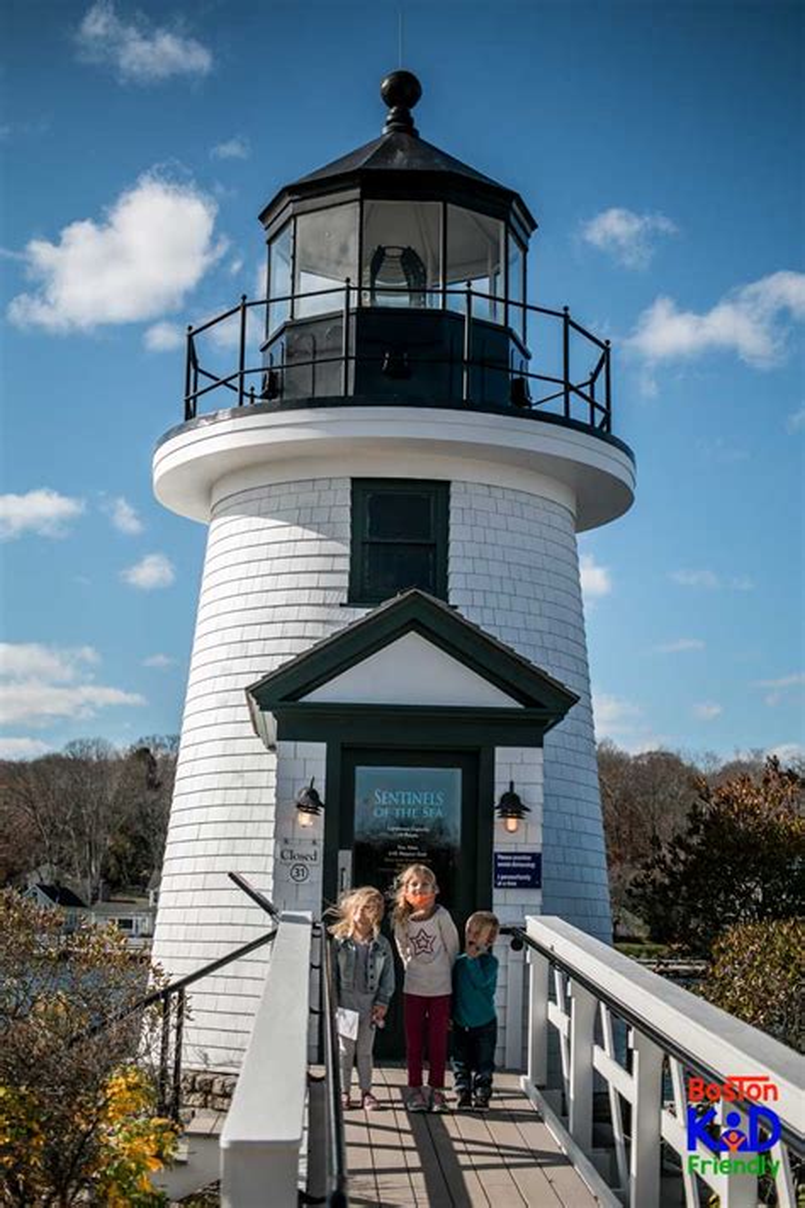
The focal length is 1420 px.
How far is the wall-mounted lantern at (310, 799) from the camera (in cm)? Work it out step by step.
Opposite edges: (312, 777), (312, 825)
Physical span ~ 36.5 cm
Span in the image = 825 - 777 = 48 px
Depth = focal length * physical span / span in the image = 1420 * 36.5 / 48 = 1079.8 cm
